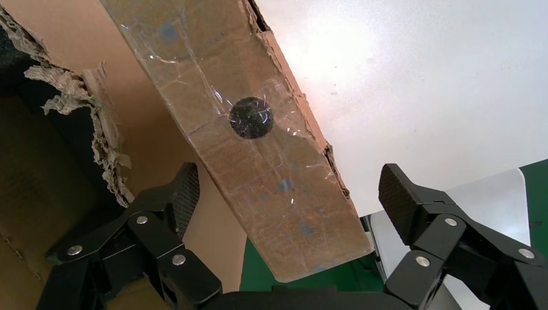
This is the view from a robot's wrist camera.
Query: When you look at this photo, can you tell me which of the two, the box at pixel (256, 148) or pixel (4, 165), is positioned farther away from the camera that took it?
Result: pixel (4, 165)
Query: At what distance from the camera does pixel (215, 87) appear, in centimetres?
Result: 12.2 centimetres
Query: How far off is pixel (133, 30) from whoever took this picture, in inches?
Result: 4.5 inches
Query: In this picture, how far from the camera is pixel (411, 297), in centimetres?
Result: 7.1 centimetres
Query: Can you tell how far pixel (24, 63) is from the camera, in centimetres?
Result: 30.5 centimetres
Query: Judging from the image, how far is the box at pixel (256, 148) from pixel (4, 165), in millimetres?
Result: 434 millimetres
